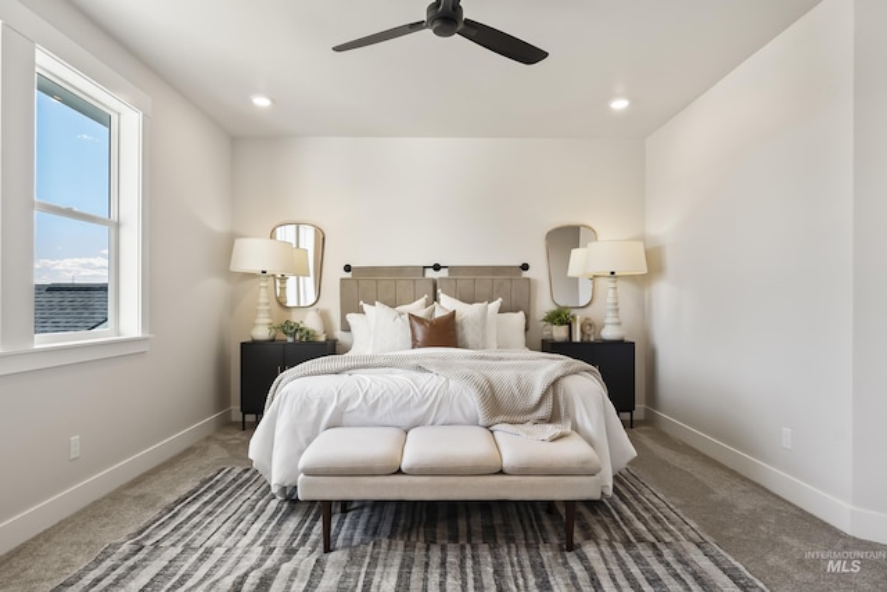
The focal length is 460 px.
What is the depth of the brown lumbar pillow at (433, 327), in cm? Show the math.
Edge pixels: (410, 329), (456, 330)
True size ≈ 35.9 cm
Apparent size = √((456 − 410)² + (330 − 329)²) = 46 px
Depth = focal length × true size ÷ apparent size = 460 × 35.9 ÷ 46 = 359.0 cm
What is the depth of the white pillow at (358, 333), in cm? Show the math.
Edge pixels: (356, 312), (360, 354)
True size ≈ 36.7 cm
Apparent size = √((360 − 356)² + (354 − 312)²) = 42 px
Depth = focal length × true size ÷ apparent size = 460 × 36.7 ÷ 42 = 402.0 cm
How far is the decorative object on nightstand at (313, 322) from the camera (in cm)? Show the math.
Edge pixels: (313, 307), (321, 340)
True size ≈ 31.5 cm
Apparent size = √((321 − 313)² + (340 − 307)²) = 34 px
Depth = focal length × true size ÷ apparent size = 460 × 31.5 ÷ 34 = 426.2 cm
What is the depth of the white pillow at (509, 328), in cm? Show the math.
Edge pixels: (511, 312), (511, 349)
True size ≈ 33.4 cm
Apparent size = 349 − 312 = 37 px
Depth = focal length × true size ÷ apparent size = 460 × 33.4 ÷ 37 = 415.2 cm
